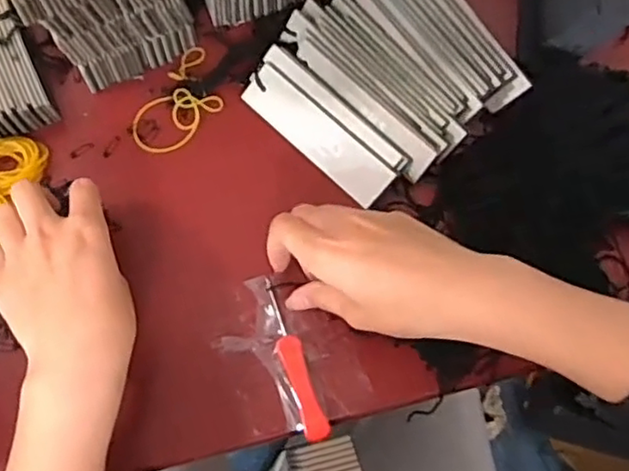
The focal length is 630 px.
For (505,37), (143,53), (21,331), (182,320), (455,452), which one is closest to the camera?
(21,331)

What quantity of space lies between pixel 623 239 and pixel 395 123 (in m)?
0.166

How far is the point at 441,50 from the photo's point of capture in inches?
18.61

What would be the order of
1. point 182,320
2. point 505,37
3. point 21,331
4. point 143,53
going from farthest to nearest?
point 505,37 → point 143,53 → point 182,320 → point 21,331

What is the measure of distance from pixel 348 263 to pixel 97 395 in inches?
5.98

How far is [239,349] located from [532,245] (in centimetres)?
20.2

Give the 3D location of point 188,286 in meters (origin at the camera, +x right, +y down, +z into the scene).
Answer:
(-0.085, 0.034, 0.416)

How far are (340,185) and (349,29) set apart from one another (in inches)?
4.56

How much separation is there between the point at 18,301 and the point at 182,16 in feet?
0.750

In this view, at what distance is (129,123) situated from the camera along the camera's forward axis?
45.3cm

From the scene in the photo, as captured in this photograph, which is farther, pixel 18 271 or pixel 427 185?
pixel 427 185

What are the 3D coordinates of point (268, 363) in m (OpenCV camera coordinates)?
(-0.030, 0.081, 0.402)

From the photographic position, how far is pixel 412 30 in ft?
1.554

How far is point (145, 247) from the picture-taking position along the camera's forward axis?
16.64 inches

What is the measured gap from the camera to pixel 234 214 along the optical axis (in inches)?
17.29

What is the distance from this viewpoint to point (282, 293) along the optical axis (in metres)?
0.420

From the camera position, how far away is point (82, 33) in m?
0.405

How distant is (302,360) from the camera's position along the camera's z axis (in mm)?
403

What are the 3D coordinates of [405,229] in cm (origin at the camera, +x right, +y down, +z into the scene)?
(5.0, -0.3, 36.7)

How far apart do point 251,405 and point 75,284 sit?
0.134 m

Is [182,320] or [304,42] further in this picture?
[304,42]

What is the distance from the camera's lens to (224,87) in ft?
1.536
